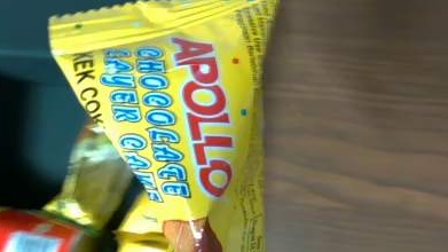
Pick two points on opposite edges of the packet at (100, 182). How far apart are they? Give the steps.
Actual size: about 4.4 cm
Edges: (67, 166), (124, 194)
Apparent size = sqrt((124 - 67)^2 + (194 - 166)^2) = 64 px
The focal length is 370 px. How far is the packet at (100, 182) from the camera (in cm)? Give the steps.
Distance = focal length * actual size / apparent size = 370 * 4.4 / 64 = 25.4 cm
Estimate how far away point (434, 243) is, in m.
0.267
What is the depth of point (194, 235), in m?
0.090
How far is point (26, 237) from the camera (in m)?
0.257
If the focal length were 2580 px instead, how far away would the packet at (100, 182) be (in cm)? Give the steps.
Distance = focal length * actual size / apparent size = 2580 * 4.4 / 64 = 177.4 cm
